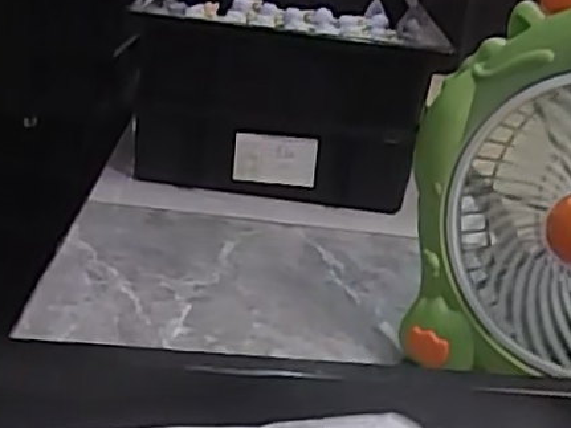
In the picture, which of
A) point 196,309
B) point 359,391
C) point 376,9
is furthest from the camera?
point 376,9

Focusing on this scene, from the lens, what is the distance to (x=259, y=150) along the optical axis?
2.781 feet

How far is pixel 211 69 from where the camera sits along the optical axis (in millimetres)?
808

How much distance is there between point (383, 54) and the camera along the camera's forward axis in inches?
30.16

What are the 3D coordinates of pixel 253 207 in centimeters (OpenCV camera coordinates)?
(-3.2, -0.7, 85.3)

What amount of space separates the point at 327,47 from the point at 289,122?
8.9 cm

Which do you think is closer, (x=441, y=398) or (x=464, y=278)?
(x=441, y=398)

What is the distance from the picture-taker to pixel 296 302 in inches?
26.71

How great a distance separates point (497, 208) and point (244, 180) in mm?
302

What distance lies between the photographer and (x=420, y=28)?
43.58 inches

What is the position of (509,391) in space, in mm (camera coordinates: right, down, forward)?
(105, 83, 412)

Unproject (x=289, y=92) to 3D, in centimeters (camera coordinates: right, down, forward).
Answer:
(0.3, -11.3, 80.3)

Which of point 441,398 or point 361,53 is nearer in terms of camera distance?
point 441,398

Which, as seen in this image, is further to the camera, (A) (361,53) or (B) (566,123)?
(A) (361,53)

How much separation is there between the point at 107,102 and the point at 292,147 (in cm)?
30.2

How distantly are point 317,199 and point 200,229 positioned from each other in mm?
141

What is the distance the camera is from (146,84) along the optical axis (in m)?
0.87

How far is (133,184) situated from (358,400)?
0.51 meters

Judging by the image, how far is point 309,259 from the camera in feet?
2.47

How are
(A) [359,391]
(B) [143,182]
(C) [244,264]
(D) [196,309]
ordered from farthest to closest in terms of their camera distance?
1. (B) [143,182]
2. (C) [244,264]
3. (D) [196,309]
4. (A) [359,391]

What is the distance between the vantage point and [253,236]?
0.79m

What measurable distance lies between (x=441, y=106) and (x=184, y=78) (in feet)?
1.10

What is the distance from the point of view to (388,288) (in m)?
0.73
